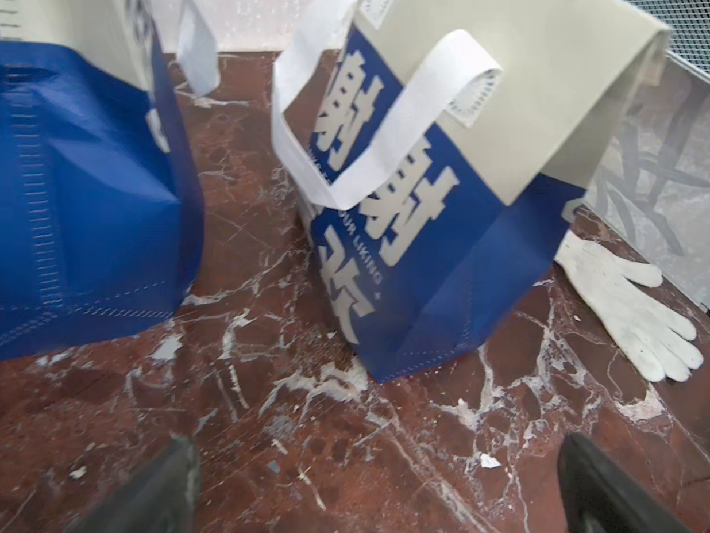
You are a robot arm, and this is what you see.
Let me know the depth of the surface at 463,131. Report lengths in m.
=> 0.180 m
Looking at this photo, what's the depth of the surface at 406,434? Report lengths in m.
=> 0.296 m
Work out how far the surface at 253,140 is from the camera's viewpoint. Report lengths in m.
=> 0.439 m
